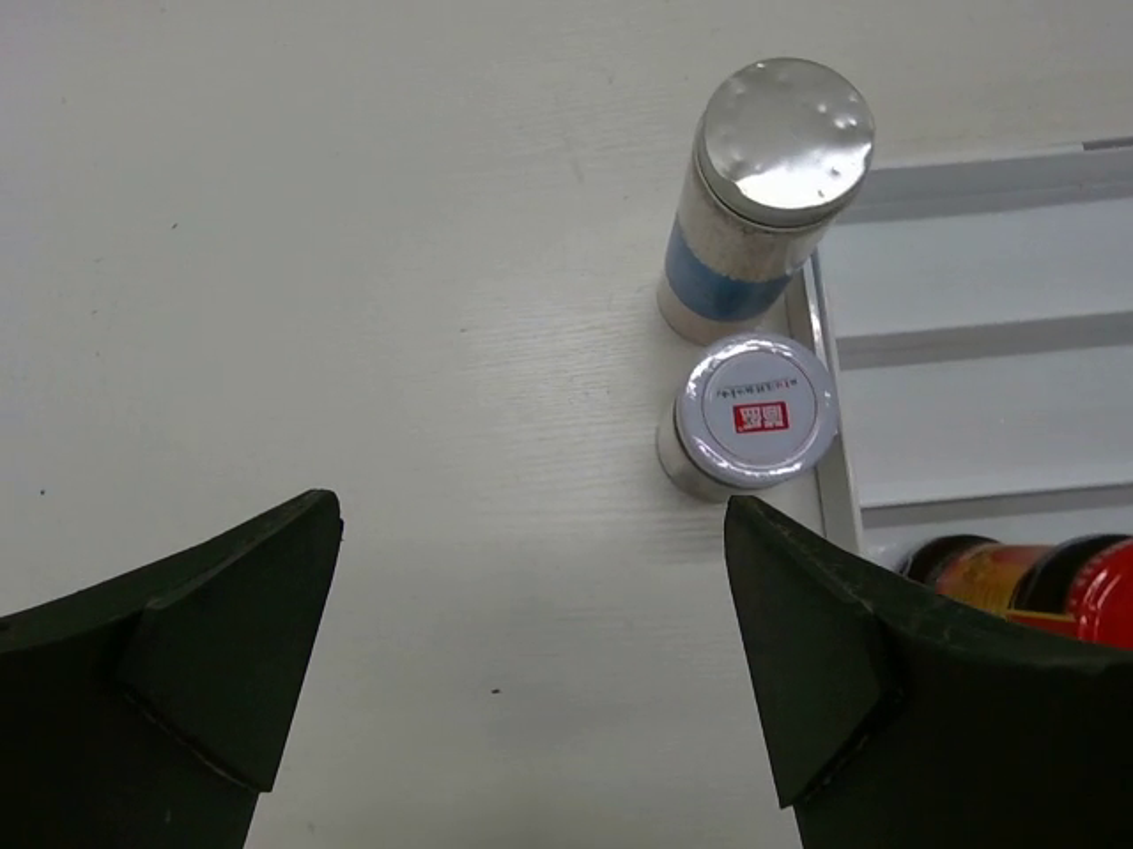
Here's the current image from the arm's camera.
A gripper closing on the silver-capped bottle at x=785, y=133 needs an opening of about 5.2 cm.
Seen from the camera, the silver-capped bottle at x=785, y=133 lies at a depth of 22.7 cm.
